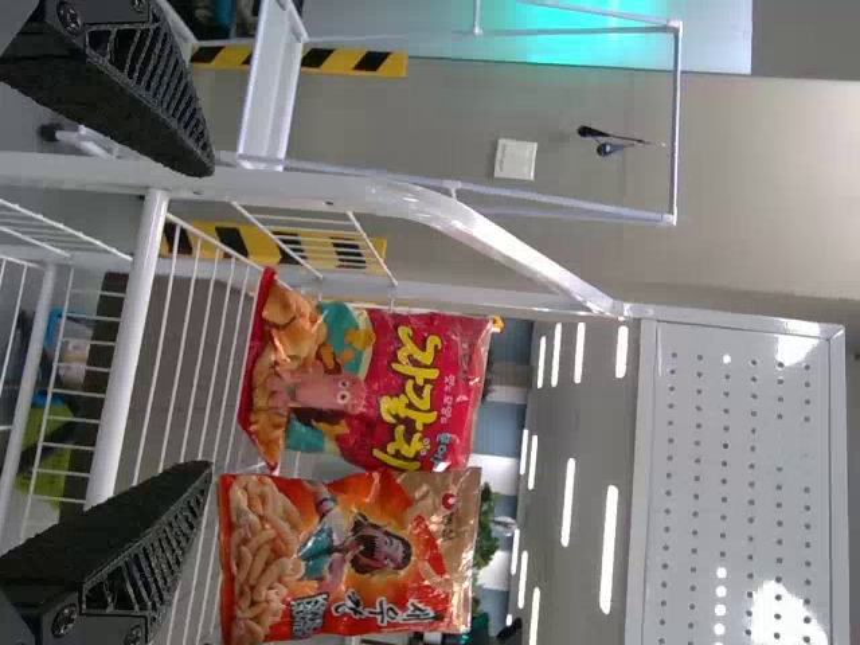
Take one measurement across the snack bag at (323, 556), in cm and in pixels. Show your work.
True size: about 20.5 cm
Opposite edges: (221, 560), (472, 551)
Size in pixels = sqrt((472 - 221)^2 + (560 - 551)^2) = 251 px
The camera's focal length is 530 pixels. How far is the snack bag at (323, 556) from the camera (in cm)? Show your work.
Distance = focal length * true size / size in pixels = 530 * 20.5 / 251 = 43.3 cm
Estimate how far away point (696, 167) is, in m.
1.545
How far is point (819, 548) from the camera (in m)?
0.474
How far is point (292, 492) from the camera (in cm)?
42.3
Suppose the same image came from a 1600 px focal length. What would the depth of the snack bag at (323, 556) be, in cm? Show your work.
Distance = focal length * true size / size in pixels = 1600 * 20.5 / 251 = 130.7 cm
